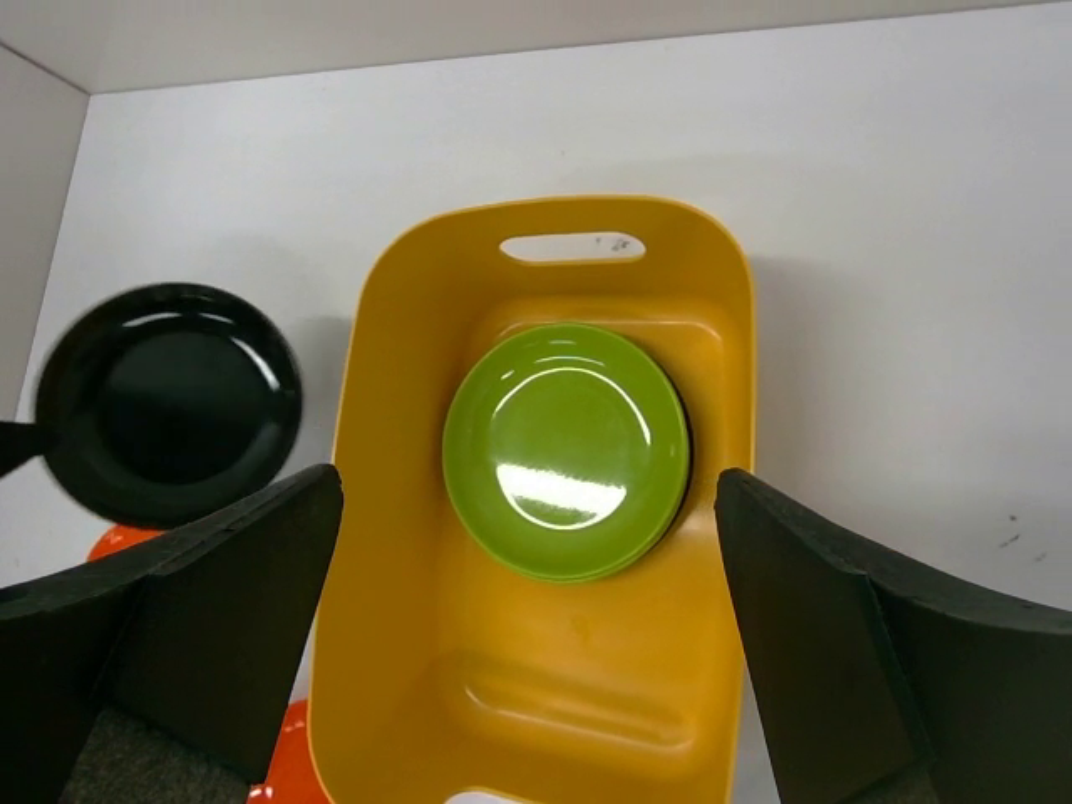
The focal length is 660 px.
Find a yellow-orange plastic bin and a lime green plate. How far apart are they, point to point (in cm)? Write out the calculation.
Yellow-orange plastic bin: at (466, 674), depth ≈ 41.7 cm
Lime green plate: at (563, 434), depth ≈ 39.6 cm
Offset in the image plane ≈ 16.6 cm
Depth offset = 41.7 − 39.6 = 2.1 cm
Straight-line distance = √(offset in the image plane² + depth offset²) = √(16.6² + 2.1²) = 16.7 cm
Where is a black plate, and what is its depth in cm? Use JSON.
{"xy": [170, 394], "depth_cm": 40.0}
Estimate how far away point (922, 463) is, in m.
0.348
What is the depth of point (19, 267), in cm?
61.6
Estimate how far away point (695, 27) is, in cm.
42.3
